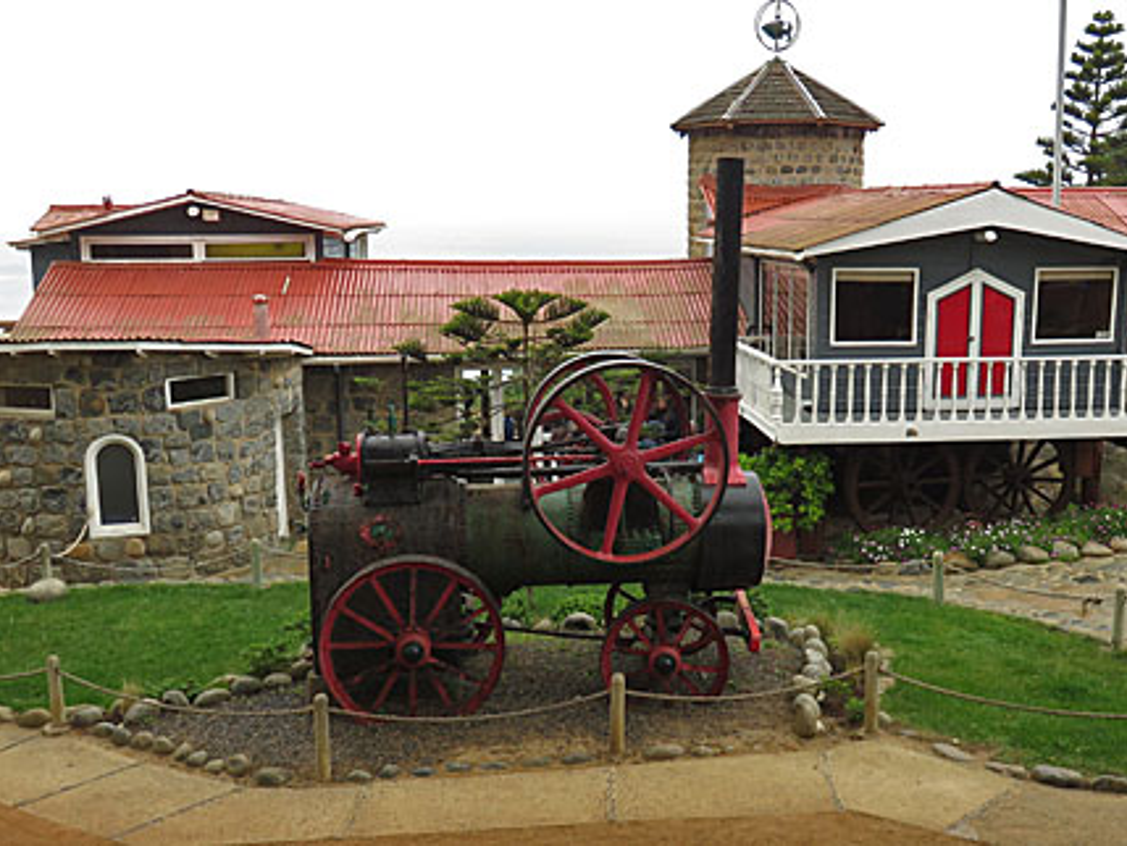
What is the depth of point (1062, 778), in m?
8.305
